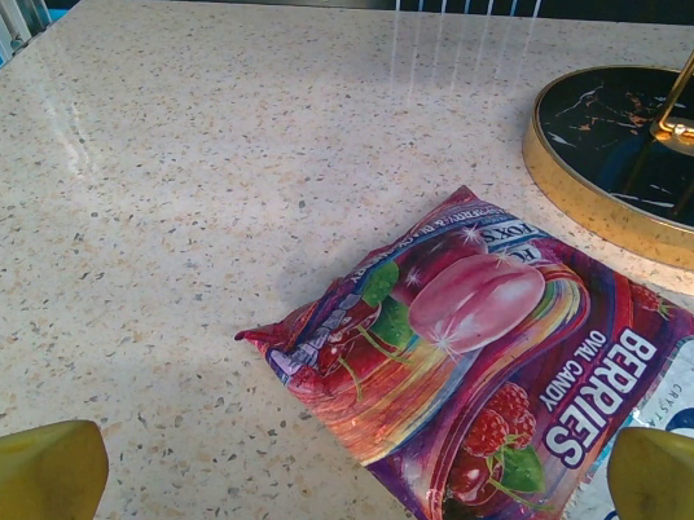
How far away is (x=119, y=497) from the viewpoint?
15.4 cm

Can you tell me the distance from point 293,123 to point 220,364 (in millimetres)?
163

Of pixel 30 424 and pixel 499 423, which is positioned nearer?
pixel 499 423

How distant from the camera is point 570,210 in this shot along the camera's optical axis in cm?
24.1

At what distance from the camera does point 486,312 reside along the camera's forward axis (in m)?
0.163

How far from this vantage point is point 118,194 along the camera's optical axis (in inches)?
9.91

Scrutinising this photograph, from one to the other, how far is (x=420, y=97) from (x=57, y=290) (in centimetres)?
23.0

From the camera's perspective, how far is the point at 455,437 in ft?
0.452

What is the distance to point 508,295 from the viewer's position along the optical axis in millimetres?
168

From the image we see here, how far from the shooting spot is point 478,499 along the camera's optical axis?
13.0 centimetres

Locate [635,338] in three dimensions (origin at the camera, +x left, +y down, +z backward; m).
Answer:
(-0.092, 0.025, -0.159)

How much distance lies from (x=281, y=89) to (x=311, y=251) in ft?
0.477

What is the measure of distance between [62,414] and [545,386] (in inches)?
6.27

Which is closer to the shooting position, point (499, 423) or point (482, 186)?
point (499, 423)

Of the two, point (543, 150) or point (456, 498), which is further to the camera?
point (543, 150)

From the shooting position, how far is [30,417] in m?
0.171

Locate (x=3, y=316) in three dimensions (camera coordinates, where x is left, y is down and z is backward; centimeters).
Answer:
(13.8, 2.3, -20.0)
